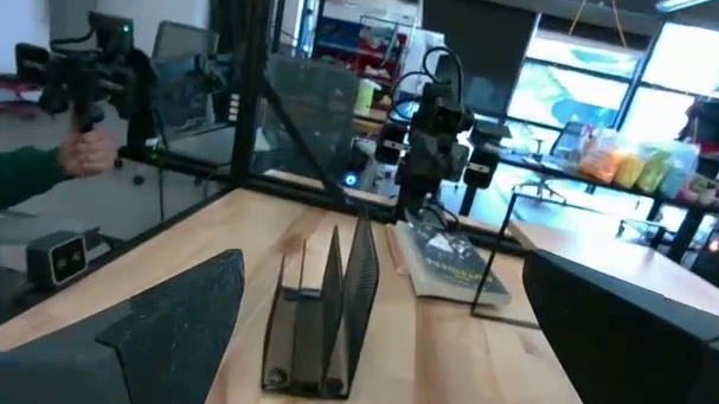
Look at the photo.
Report the point-to-point distance between pixel (204,351) and the green sleeve at (53,175).
Answer: ~659 millimetres
Estimate, in the real 3D scene, the distance from pixel (635,356) to pixel (400,258).
Answer: ~559 millimetres
Estimate the camera's range to the green sleeve at (53,175).
Answer: ~578 millimetres
camera to pixel (512,367) distance pls
Answer: ~435 millimetres
Depth of pixel (400,258) from the viewer?
Answer: ~625 millimetres
Work out how far pixel (204,351) is from the camera's viewpoint.
Answer: ~84 millimetres
